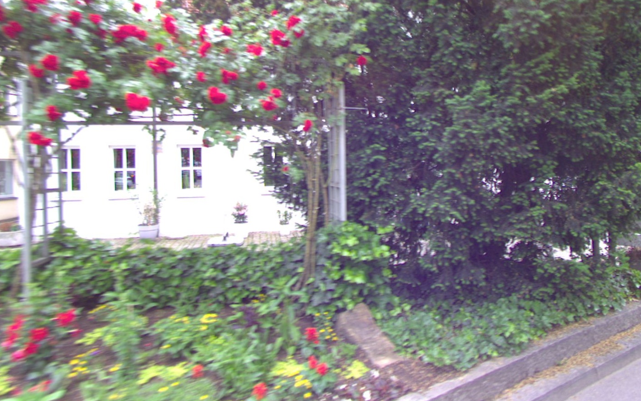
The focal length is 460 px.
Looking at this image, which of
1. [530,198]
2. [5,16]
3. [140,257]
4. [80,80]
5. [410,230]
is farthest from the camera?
[140,257]

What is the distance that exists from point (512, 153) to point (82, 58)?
3.16 m

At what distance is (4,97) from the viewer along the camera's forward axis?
3858 mm

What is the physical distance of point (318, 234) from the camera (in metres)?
5.43

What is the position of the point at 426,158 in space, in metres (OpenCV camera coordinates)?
(0.87, -0.33, 3.67)

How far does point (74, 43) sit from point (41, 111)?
53cm

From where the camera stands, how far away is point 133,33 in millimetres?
3133

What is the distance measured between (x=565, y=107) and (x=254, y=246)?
8.22 meters

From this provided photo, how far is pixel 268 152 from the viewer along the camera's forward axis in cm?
548

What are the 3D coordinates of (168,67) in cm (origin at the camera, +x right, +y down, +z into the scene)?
(-104, -88, 312)

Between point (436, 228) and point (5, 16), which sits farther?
point (436, 228)

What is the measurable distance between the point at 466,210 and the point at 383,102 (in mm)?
1198

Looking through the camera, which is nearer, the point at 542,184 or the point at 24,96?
the point at 24,96

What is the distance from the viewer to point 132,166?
12.1 m

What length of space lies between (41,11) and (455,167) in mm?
2902

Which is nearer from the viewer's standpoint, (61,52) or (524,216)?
(61,52)

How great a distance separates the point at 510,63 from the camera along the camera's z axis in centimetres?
328

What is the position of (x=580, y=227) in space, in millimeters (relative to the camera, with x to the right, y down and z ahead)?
(2094, 212, 3610)

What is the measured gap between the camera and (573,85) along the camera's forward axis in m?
3.42

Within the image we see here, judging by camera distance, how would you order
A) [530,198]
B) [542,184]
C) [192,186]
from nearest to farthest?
1. [530,198]
2. [542,184]
3. [192,186]

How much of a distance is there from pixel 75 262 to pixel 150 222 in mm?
2903

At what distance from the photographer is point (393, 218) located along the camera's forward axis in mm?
4023

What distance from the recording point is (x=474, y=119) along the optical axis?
3.40m
